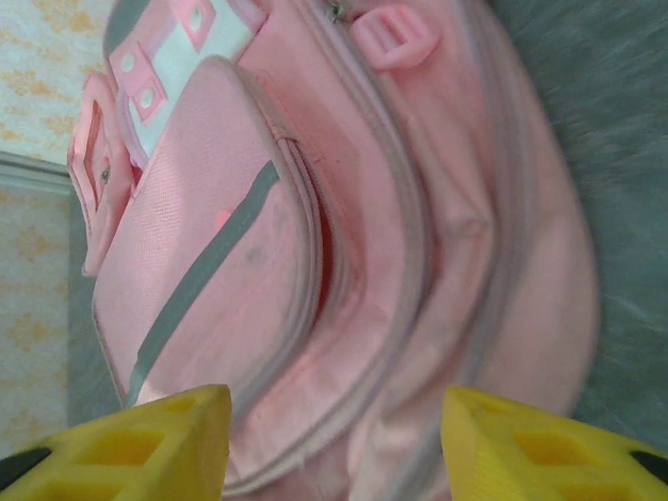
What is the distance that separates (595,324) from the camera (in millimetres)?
178

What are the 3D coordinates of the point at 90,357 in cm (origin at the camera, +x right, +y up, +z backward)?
(-32.4, -14.2, -55.1)

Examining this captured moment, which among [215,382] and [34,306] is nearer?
[215,382]

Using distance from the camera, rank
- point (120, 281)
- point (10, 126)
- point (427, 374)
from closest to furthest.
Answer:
point (427, 374), point (120, 281), point (10, 126)

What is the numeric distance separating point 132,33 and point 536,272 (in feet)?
0.96

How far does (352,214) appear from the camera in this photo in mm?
166

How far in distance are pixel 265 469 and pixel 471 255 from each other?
0.490ft

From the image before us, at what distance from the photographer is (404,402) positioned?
0.489 feet

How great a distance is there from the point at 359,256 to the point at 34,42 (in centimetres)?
49.4

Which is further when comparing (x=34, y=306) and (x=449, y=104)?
(x=34, y=306)

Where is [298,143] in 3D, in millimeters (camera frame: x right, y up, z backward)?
(-14, 43, -168)

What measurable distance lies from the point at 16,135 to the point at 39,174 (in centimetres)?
8.4

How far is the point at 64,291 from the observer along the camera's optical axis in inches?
27.09

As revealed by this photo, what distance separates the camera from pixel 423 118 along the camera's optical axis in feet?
0.58

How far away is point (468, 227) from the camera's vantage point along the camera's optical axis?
0.493ft

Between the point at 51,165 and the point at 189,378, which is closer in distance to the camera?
the point at 189,378

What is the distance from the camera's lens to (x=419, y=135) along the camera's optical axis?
0.17m

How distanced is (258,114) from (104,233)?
0.603 feet

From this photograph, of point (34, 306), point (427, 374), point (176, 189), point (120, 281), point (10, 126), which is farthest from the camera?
point (34, 306)

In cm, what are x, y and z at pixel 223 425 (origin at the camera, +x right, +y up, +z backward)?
(-2.3, -3.7, -8.8)

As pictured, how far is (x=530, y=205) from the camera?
15.6cm

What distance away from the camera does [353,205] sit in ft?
0.55

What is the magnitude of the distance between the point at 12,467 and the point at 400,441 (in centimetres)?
11.9
